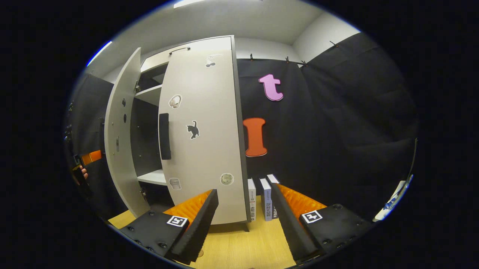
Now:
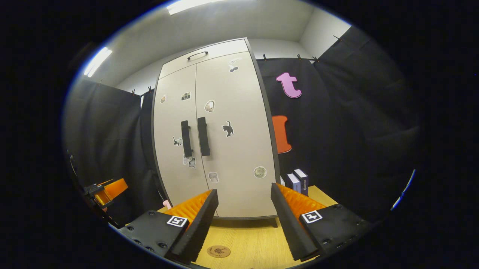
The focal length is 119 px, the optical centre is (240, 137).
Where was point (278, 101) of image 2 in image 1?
[257, 102]
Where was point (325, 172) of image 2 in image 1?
[301, 177]
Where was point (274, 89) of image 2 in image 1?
[255, 90]
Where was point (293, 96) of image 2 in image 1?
[274, 99]
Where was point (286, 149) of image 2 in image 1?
[261, 153]
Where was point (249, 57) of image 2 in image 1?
[230, 54]
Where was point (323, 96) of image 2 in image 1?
[306, 101]
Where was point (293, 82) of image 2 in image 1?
[276, 84]
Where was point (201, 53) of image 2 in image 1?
[183, 49]
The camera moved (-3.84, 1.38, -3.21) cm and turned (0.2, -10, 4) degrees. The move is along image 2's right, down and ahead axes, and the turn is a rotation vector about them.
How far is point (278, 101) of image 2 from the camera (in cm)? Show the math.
Same point in image 1: (257, 102)
Lens distortion: too large to triangulate
Estimated depth: about 82.7 cm
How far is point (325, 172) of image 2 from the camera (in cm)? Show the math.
Same point in image 1: (301, 177)
Lens distortion: too large to triangulate
Estimated depth: about 78.0 cm
